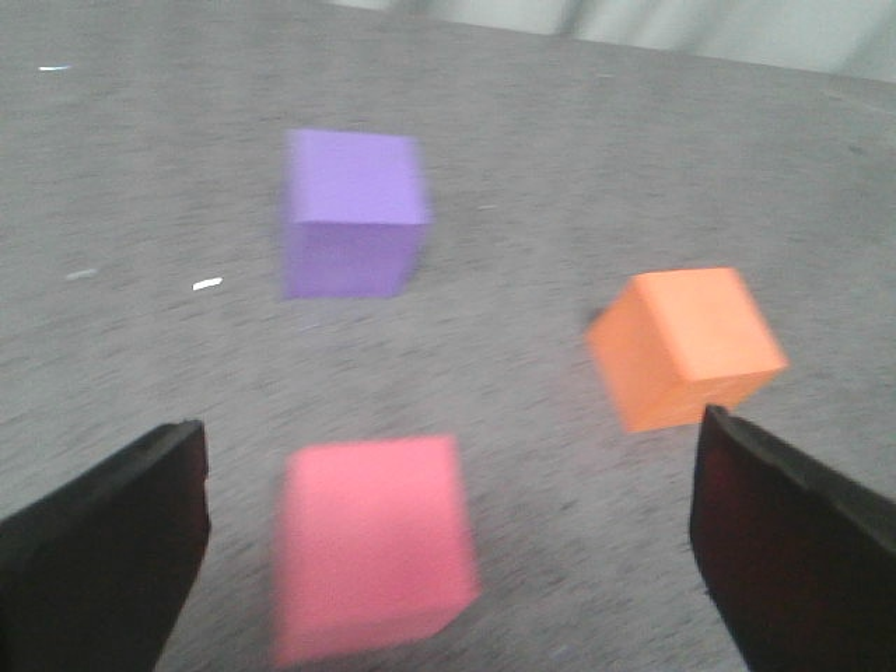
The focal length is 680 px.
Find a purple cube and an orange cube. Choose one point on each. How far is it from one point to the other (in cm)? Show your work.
Purple cube: at (356, 210), depth ≈ 32.3 cm
Orange cube: at (682, 343), depth ≈ 33.0 cm
Difference across the image ≈ 16.8 cm
Depth difference = 33.0 − 32.3 = 0.7 cm
Straight-line distance = √(difference across the image² + depth difference²) = √(16.8² + 0.7²) = 16.8 cm
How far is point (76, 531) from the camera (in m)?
0.07
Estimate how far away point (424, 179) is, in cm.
43.5
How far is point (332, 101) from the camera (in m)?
0.46
